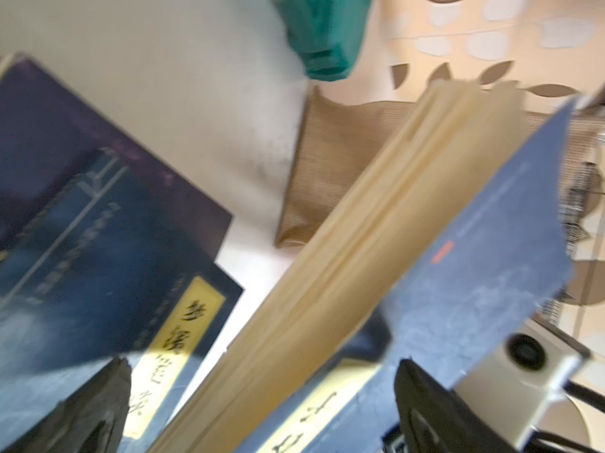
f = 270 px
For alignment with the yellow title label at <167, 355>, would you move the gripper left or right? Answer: Hmm, left.
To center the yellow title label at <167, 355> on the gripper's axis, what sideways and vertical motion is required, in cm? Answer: You'd move 6.0 cm left and 5.7 cm down.
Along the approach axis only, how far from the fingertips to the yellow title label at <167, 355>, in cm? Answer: Around 5.2 cm forward.
